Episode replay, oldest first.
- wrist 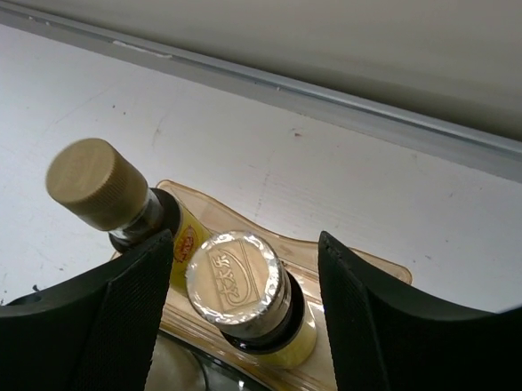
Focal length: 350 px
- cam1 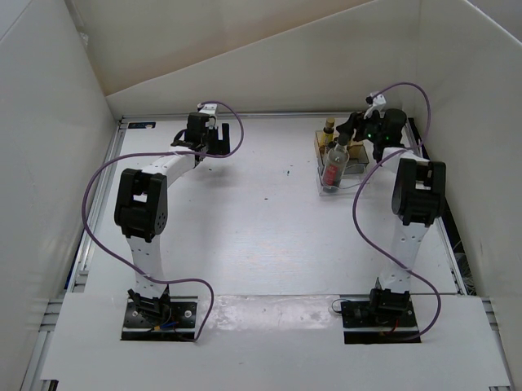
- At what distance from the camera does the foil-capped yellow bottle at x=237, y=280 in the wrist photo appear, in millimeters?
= 98
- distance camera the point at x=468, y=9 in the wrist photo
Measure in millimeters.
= 226
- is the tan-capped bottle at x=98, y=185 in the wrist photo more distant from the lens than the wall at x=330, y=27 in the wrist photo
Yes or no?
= No
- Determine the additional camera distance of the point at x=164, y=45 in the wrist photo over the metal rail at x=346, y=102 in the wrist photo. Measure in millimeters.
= 79
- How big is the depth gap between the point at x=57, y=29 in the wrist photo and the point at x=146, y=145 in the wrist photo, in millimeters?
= 127
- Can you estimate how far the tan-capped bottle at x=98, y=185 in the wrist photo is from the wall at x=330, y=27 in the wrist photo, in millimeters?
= 244
